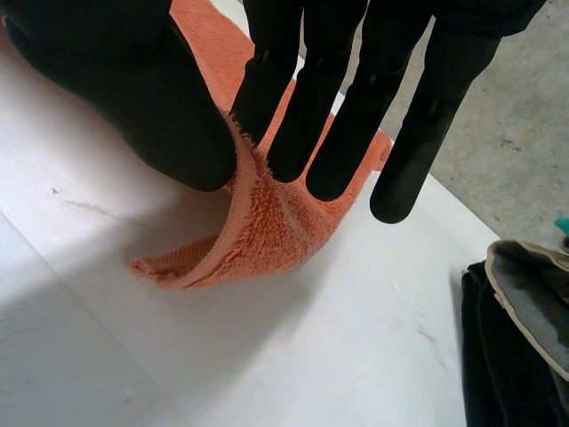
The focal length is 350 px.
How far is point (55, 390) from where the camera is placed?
113 mm

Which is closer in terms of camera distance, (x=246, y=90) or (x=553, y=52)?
(x=246, y=90)

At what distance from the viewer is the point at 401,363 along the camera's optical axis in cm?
20.8

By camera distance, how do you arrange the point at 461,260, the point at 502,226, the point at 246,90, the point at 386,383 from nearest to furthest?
1. the point at 246,90
2. the point at 386,383
3. the point at 461,260
4. the point at 502,226

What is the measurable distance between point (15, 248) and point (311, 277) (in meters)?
0.145

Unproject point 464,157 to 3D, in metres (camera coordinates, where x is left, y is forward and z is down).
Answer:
(-0.288, 0.548, -0.084)

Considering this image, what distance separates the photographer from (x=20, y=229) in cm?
13.5

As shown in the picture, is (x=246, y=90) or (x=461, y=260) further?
(x=461, y=260)

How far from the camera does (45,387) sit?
0.112m

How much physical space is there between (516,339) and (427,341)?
0.065 meters

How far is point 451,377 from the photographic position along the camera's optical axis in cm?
22.5

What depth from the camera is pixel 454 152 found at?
553mm

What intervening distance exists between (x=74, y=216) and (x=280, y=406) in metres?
0.120

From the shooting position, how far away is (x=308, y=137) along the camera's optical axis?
0.440 ft

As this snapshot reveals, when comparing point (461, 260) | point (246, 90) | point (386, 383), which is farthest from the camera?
point (461, 260)

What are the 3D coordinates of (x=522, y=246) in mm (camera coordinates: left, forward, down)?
(-179, 259, 27)

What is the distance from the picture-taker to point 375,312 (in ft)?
0.742

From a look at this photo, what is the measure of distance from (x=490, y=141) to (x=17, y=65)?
1.864 feet

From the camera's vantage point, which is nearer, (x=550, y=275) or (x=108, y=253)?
(x=108, y=253)

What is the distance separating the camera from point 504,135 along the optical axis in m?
0.512

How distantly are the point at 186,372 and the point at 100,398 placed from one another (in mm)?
31

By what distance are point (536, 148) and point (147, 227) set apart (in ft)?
1.813

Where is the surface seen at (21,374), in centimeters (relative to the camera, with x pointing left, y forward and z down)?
(8.3, 11.1, 5.2)
